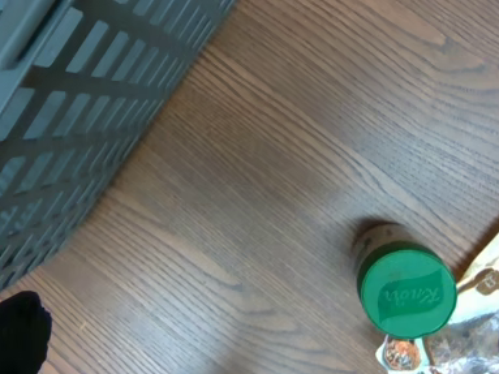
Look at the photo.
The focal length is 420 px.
### How far must the end effector move forward until its tips are level with the grey slatted basket seen at column 22, row 37?
a: 0.145 m b: 0.070 m
b

### L/R offset to the grey slatted basket seen at column 22, row 37 from the tips?
a: left 0.074 m b: right 0.074 m
a

